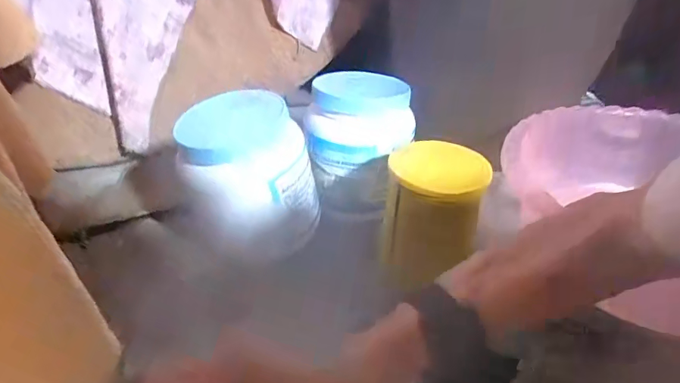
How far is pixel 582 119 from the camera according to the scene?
0.603m

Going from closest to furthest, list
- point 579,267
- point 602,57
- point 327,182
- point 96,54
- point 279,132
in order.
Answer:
point 579,267, point 279,132, point 327,182, point 96,54, point 602,57

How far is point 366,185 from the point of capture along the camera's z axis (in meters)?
0.557

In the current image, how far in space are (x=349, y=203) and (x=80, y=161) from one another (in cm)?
39.4

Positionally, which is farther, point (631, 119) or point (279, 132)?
point (631, 119)

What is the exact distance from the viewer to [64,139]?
0.638 m

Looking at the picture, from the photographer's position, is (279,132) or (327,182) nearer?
(279,132)

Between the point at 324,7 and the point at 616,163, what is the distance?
492mm

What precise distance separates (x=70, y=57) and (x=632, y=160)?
0.804m

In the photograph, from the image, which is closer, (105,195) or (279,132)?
(279,132)

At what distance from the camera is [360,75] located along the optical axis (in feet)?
1.963

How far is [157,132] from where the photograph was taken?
0.691 metres

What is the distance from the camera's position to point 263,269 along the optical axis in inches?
22.62

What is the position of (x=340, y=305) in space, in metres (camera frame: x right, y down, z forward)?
(0.000, 0.146, 0.585)

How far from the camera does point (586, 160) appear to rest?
0.640 meters

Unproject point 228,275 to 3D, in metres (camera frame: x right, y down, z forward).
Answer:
(-0.141, 0.106, 0.576)

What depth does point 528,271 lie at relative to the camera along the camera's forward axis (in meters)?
0.278

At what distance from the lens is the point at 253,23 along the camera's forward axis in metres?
0.661

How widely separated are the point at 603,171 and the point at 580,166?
0.148 ft

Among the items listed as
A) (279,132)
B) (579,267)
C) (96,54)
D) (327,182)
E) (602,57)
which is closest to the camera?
(579,267)

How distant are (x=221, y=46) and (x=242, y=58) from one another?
0.037 metres

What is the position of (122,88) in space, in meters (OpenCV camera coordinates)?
(-0.306, -0.144, 0.640)

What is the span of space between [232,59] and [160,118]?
0.143 m
